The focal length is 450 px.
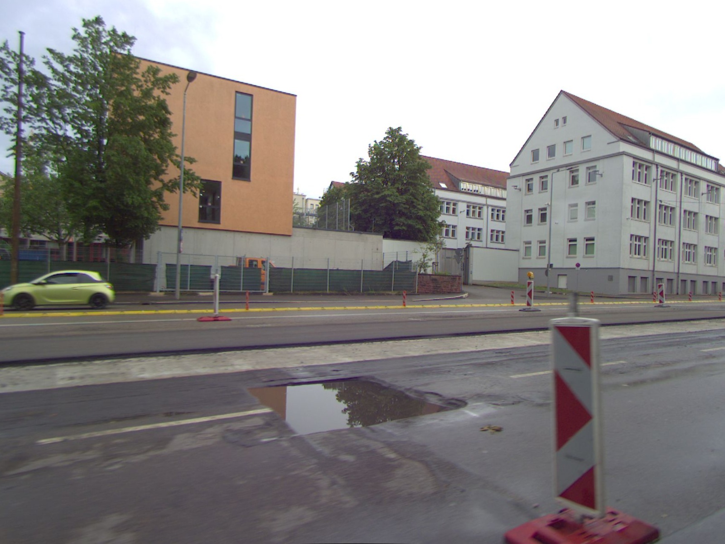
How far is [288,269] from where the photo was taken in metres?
27.9

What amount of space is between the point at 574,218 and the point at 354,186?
24.9 metres

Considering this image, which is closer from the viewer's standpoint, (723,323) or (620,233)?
(723,323)

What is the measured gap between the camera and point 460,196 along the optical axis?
75.9m

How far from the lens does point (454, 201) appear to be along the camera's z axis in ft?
248

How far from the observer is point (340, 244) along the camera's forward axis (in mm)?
35534

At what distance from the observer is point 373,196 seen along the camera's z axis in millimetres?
49573

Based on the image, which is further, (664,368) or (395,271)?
(395,271)

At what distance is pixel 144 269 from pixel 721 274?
227 feet

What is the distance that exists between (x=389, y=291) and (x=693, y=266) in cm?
4520

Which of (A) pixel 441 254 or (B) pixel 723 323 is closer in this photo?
(B) pixel 723 323

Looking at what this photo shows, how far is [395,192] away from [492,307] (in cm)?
3058

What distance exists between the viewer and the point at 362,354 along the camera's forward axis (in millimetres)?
8489

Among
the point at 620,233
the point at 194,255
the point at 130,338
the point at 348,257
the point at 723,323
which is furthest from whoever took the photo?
the point at 620,233

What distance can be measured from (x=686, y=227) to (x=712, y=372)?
58006 millimetres

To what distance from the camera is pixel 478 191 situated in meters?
78.6

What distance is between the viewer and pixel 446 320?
13133mm

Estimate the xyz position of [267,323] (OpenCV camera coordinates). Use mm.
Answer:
(-2483, 1276, 11623)

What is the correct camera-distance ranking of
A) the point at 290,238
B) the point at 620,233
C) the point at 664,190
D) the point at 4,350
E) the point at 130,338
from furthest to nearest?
the point at 664,190, the point at 620,233, the point at 290,238, the point at 130,338, the point at 4,350

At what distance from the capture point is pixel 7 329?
9.70 metres

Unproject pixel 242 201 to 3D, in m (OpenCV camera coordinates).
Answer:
(-8.54, -4.77, 31.55)

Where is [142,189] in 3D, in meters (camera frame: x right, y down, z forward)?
(-11.47, -4.12, 23.12)

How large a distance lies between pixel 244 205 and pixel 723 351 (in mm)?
28063
